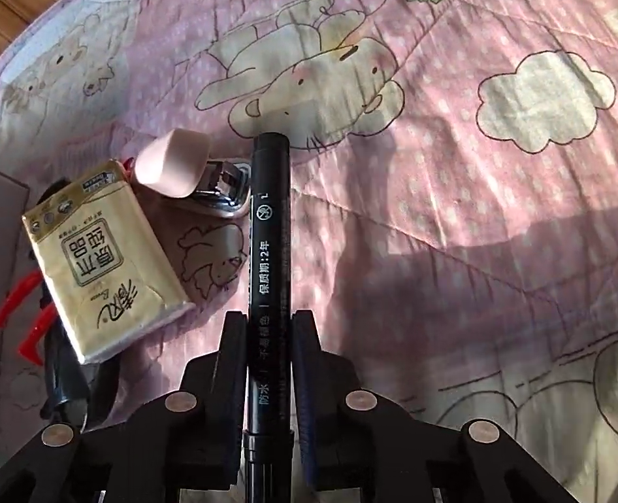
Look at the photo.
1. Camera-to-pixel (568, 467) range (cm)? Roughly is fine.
About 10 cm.
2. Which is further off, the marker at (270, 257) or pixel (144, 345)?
Pixel (144, 345).
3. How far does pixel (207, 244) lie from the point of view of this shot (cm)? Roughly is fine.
About 18 cm.
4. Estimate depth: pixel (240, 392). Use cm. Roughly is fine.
About 9 cm.
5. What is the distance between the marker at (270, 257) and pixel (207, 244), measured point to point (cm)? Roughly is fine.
About 6 cm.
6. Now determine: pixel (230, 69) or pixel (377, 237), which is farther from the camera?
Pixel (230, 69).
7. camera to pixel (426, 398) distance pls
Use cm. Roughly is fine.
About 12 cm.
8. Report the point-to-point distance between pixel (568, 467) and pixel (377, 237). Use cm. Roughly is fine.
About 11 cm.
